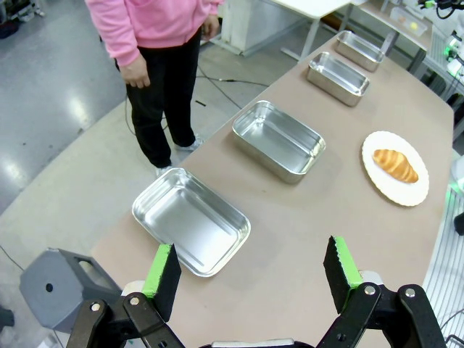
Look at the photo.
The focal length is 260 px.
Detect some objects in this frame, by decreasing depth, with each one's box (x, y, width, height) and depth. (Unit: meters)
1. silver metal tray: [335, 30, 49, 42]; 0.863 m
2. silver metal tray: [307, 52, 63, 55]; 0.753 m
3. silver metal tray: [233, 101, 93, 82]; 0.592 m
4. croissant: [373, 149, 45, 34]; 0.556 m
5. white plate: [362, 131, 67, 76]; 0.551 m
6. silver metal tray: [132, 168, 119, 109]; 0.473 m

